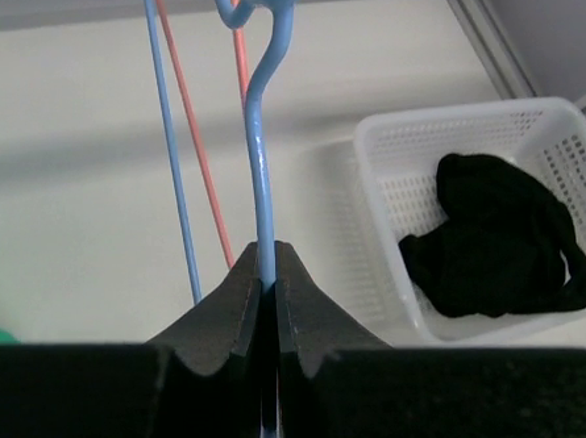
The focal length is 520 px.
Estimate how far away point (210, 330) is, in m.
0.083
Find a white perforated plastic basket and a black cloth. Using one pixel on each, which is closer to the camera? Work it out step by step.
White perforated plastic basket: pixel (543, 136), depth: about 70.1 cm
Black cloth: pixel (490, 262), depth: about 56.7 cm
Comparison: 56.7 < 70.1
Closer: black cloth
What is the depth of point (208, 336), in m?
0.081
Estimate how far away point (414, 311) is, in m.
0.499
